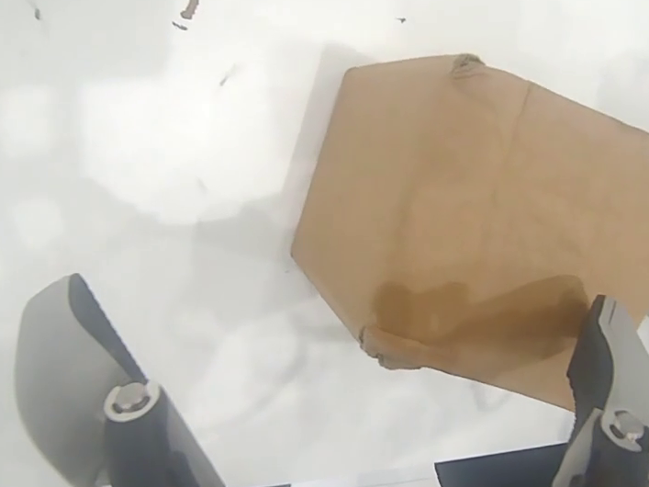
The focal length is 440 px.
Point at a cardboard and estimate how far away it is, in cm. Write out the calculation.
Position in the image: (471, 208)
Endpoints: (429, 367), (551, 92)
Size in the image = √((551 − 429)² + (367 − 92)²) = 301 px
True size ≈ 7.8 cm
Distance from the camera = focal length × true size / size in the image = 440 × 7.8 / 301 = 11.4 cm
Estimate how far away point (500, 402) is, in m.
0.285
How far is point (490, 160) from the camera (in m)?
0.109
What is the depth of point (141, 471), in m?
0.069
